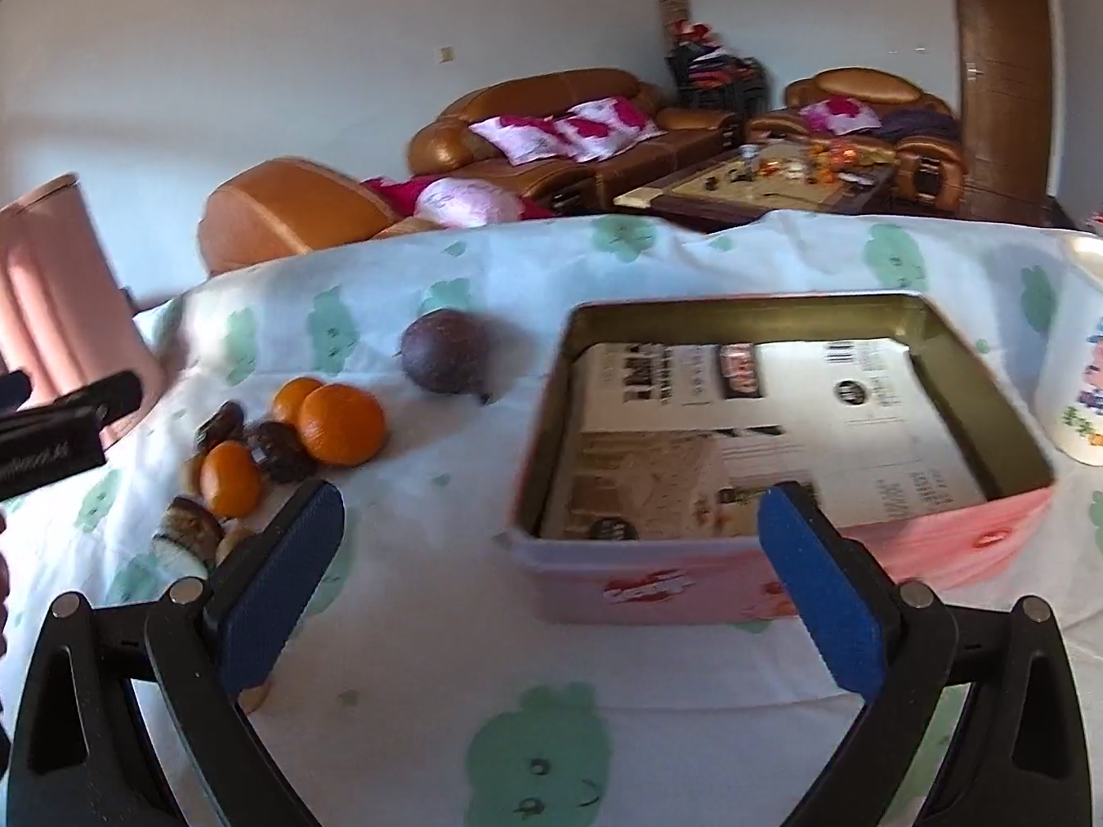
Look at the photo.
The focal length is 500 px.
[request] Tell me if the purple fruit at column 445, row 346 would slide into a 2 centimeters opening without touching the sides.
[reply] no
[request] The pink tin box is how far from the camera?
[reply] Somewhere near 13.9 centimeters.
